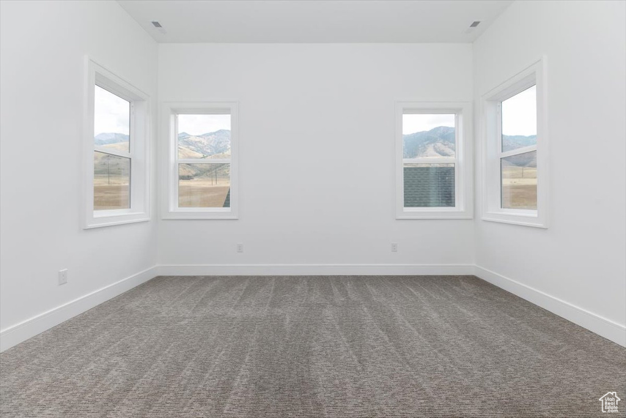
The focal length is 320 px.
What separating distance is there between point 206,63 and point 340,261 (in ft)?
10.5

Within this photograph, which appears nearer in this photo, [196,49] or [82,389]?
[82,389]

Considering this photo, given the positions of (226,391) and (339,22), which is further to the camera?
(339,22)

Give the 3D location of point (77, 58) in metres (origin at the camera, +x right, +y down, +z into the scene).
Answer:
(-2.09, -1.34, 2.84)

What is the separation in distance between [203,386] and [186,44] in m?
4.23

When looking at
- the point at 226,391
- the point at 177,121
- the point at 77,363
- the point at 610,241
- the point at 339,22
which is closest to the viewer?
the point at 226,391

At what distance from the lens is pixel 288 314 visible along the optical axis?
276cm

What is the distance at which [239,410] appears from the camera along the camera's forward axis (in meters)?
1.48

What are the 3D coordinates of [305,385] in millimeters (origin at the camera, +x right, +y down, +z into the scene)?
(-40, 925, 1680)

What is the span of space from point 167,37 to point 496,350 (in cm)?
484

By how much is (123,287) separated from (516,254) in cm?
426

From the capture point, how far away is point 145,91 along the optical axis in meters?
3.99

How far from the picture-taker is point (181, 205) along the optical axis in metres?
4.45

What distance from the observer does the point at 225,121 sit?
446 centimetres

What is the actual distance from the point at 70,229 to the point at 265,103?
265cm

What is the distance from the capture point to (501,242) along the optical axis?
366cm

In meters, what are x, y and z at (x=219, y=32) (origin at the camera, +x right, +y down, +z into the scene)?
(-1.18, -2.22, 4.01)

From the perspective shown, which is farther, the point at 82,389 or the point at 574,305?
the point at 574,305

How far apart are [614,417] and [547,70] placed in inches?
109

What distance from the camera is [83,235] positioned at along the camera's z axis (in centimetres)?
292

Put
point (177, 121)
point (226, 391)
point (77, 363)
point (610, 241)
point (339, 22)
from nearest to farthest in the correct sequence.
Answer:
point (226, 391)
point (77, 363)
point (610, 241)
point (339, 22)
point (177, 121)

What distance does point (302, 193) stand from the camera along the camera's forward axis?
4.30 m

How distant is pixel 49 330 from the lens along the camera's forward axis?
8.11 feet
